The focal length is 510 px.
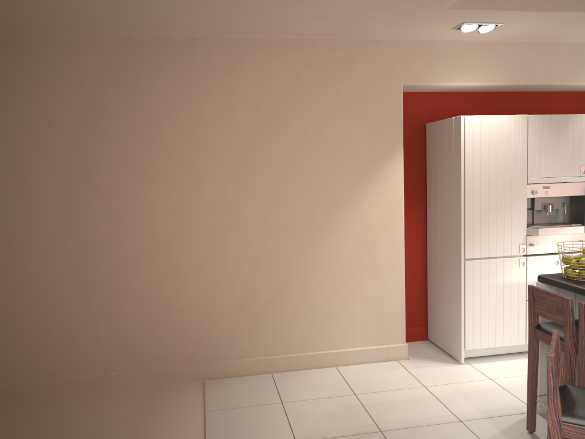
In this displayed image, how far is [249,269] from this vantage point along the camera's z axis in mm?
4545

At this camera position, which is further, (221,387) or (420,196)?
(420,196)

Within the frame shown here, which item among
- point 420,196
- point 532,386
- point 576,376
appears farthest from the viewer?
point 420,196

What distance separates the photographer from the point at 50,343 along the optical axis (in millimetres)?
4295

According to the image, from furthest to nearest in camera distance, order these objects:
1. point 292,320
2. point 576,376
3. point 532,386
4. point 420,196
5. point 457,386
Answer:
point 420,196
point 292,320
point 457,386
point 576,376
point 532,386

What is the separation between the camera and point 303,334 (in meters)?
4.69

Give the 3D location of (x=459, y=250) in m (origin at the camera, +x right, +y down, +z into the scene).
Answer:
(1.52, 0.31, 4.62)

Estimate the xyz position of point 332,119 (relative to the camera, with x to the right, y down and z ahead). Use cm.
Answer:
(36, -88, 457)

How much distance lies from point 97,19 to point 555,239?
4.37 m

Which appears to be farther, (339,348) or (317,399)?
(339,348)

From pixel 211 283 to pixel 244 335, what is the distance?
22.2 inches

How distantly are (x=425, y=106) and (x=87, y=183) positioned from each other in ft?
10.9

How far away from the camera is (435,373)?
4503 millimetres

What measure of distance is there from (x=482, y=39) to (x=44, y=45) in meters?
3.85

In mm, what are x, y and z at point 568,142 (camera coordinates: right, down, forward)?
(2548, -681, 4674)

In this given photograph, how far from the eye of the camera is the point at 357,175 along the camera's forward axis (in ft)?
15.3

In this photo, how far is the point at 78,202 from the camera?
424cm

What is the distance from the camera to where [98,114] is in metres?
4.21

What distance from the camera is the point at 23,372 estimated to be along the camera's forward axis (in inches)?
168

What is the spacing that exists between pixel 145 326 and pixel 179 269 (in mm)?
577

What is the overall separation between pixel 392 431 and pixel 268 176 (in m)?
2.28

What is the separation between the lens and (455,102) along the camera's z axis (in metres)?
5.22
